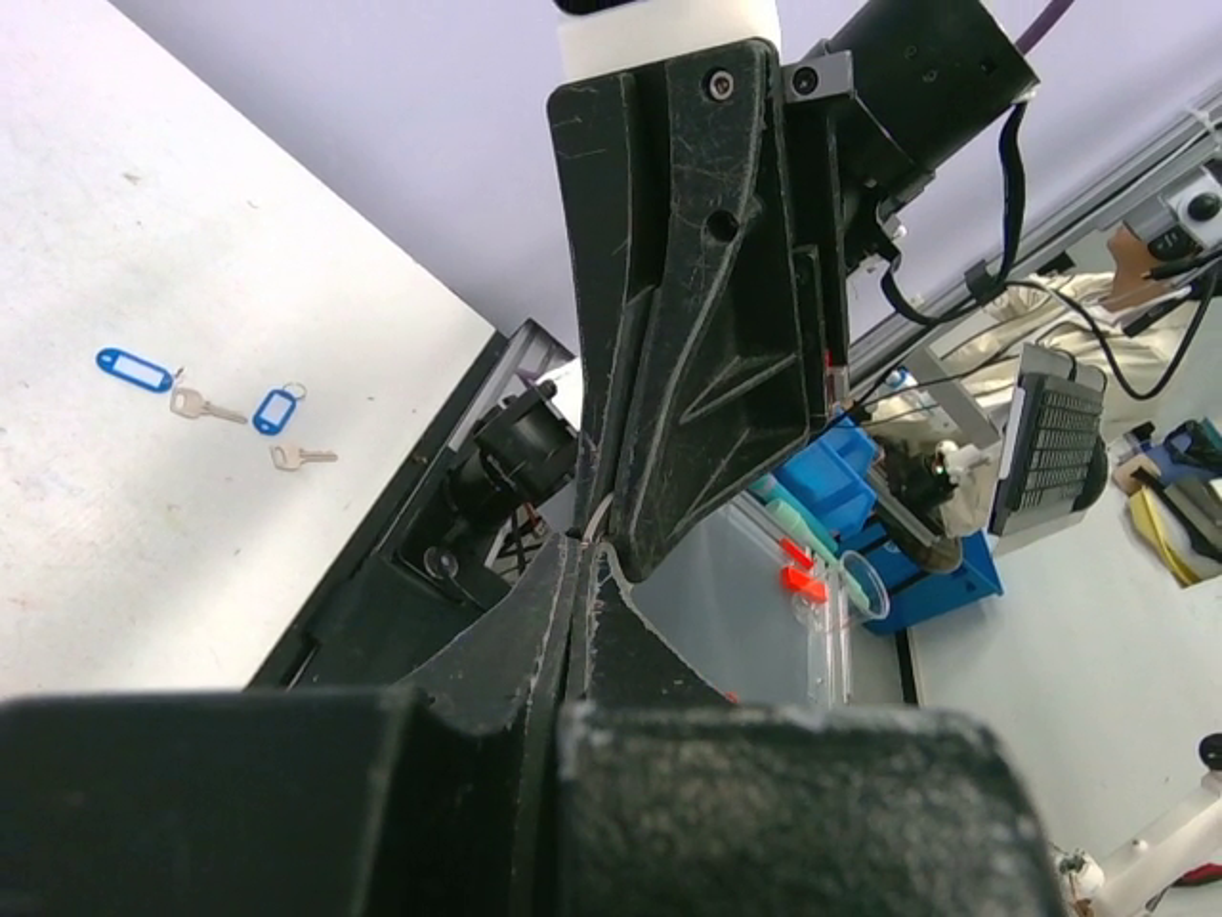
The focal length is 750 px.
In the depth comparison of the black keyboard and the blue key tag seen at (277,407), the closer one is the blue key tag.
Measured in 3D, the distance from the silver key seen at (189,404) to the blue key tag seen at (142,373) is 4 cm.
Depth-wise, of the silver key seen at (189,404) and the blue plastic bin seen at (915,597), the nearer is the silver key.
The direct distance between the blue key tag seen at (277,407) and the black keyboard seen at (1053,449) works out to 69 cm.
